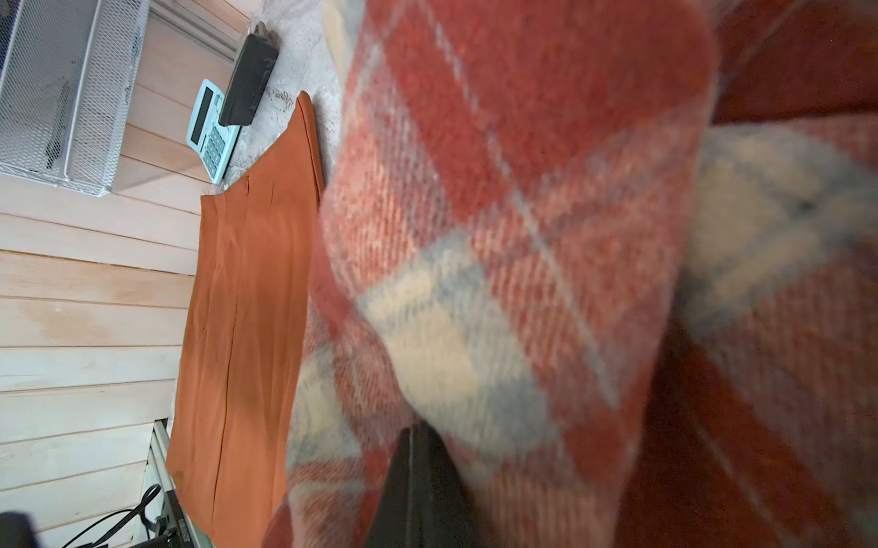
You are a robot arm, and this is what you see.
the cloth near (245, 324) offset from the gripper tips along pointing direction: 23.2 centimetres
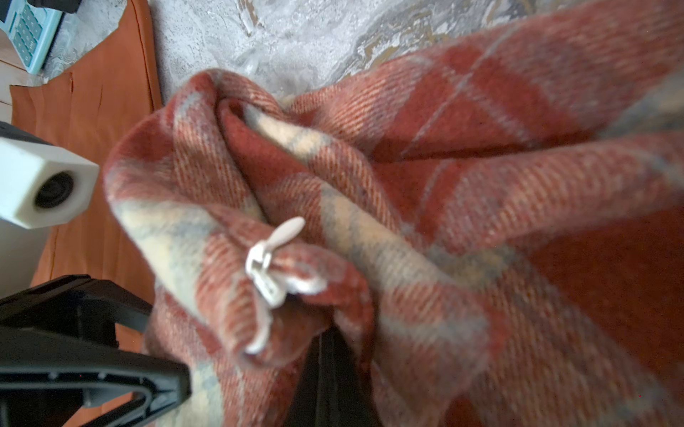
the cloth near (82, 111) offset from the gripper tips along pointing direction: 21.5 centimetres
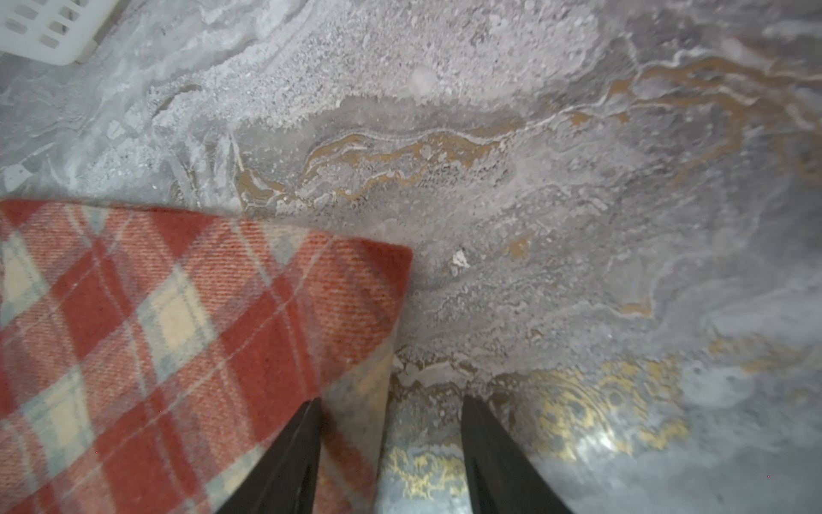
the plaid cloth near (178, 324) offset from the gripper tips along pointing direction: 5.1 centimetres
